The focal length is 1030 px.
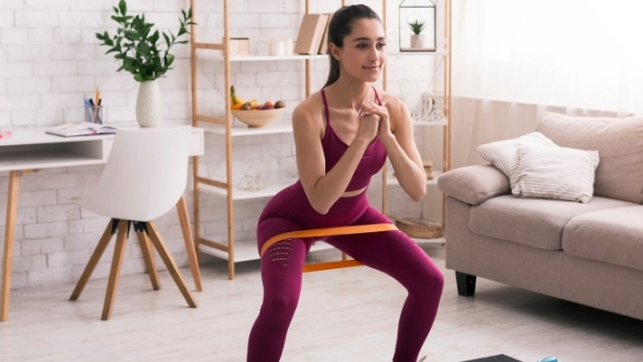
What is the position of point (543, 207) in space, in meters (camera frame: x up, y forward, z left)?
(-0.11, 4.26, -0.92)

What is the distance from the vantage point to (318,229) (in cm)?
299

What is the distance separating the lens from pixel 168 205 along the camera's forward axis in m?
4.39

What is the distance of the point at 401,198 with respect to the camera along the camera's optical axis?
611cm

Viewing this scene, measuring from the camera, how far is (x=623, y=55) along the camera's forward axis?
4.84 m

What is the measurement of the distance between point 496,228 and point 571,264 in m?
0.40

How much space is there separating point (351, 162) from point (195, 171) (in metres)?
2.55

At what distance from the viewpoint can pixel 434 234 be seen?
561 cm

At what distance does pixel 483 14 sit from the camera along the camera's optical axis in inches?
225

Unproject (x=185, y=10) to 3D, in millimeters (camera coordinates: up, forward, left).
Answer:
(851, 5187, 681)

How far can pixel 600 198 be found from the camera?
178 inches

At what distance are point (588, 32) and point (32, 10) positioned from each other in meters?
2.65

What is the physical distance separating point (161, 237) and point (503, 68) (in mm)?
2057

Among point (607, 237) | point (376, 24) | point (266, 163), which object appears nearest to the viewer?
point (376, 24)

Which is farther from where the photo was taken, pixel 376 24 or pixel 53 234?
pixel 53 234

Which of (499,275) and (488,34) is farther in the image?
(488,34)

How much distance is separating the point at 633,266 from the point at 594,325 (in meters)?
0.46

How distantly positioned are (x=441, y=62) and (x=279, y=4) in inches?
44.6

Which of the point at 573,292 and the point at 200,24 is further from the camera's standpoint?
the point at 200,24

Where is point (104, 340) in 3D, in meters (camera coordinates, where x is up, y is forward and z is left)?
(-0.62, 4.04, 0.84)

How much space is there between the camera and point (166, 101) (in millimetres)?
5213

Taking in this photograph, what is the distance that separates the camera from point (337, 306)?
14.8 ft

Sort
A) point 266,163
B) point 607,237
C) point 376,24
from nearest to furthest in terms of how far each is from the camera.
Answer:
point 376,24
point 607,237
point 266,163
